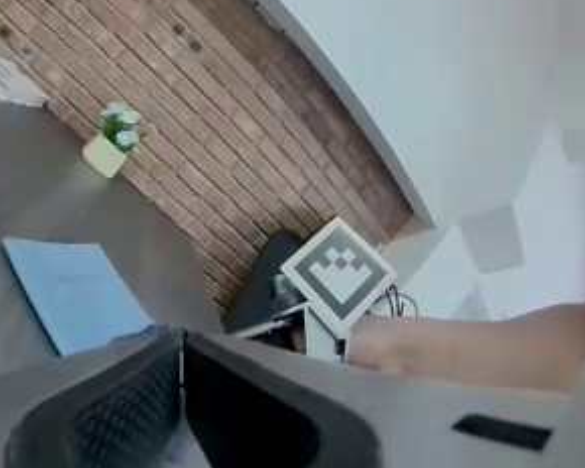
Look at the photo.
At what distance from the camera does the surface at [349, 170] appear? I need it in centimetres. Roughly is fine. roughly 115 centimetres
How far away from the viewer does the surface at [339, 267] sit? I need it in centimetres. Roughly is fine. roughly 24 centimetres
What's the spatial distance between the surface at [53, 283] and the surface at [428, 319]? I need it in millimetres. roughly 339 millimetres
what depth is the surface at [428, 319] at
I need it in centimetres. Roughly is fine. roughly 27 centimetres
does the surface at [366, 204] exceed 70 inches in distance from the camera no
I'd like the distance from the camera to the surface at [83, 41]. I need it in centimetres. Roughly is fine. roughly 60 centimetres
